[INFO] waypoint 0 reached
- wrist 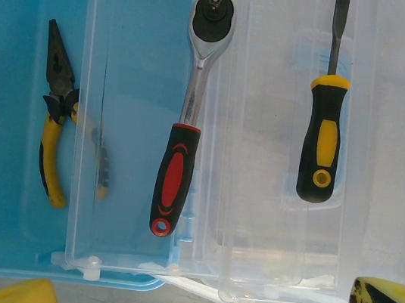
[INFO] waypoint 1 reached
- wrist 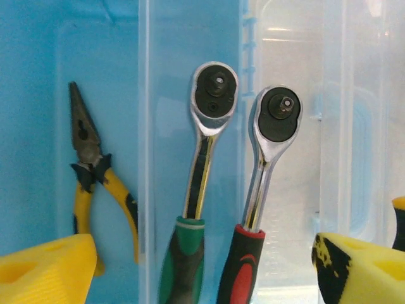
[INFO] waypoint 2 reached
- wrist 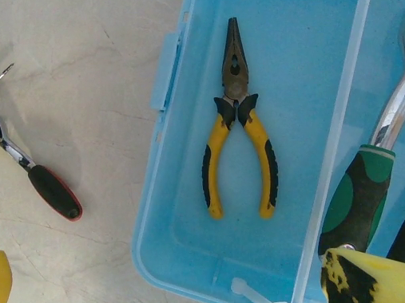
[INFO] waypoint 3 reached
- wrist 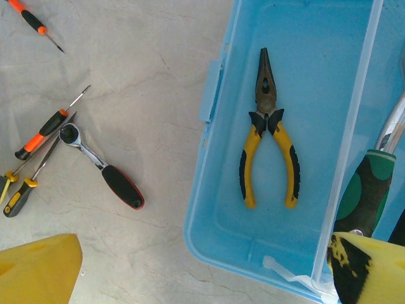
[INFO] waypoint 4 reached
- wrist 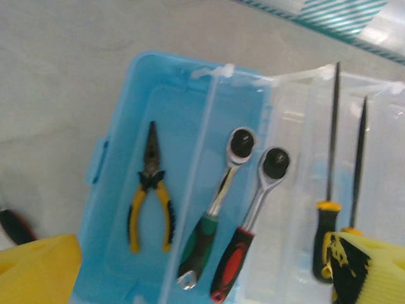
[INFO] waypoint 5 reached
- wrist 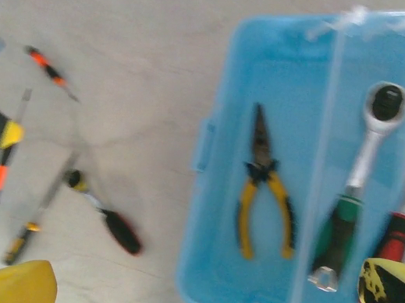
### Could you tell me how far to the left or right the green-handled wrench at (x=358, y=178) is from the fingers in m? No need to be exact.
right 0.11 meters

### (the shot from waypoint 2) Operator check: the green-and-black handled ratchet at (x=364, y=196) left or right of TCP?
right

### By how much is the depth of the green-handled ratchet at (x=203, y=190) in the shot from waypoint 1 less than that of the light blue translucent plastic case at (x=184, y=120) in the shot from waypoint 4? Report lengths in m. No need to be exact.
0.19 meters

